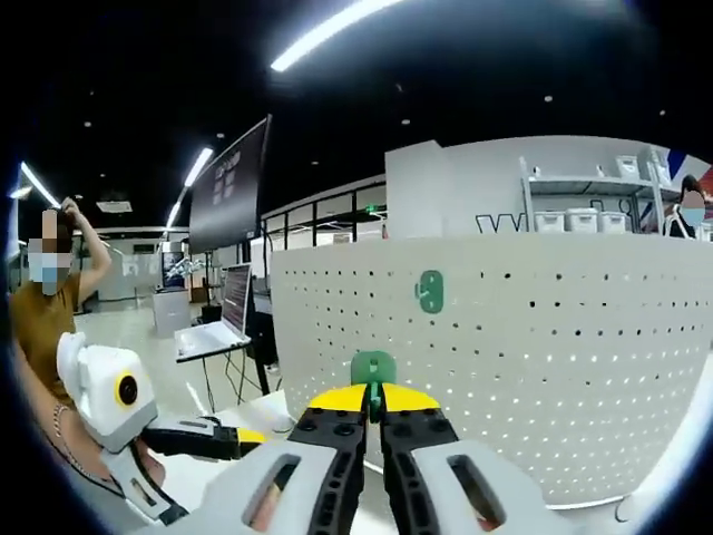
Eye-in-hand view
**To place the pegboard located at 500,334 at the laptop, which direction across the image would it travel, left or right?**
left

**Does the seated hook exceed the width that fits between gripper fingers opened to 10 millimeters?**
yes

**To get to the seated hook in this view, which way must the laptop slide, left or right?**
right

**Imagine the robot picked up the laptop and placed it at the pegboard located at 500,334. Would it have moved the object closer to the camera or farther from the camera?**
closer

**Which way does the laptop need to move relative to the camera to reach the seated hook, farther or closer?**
closer

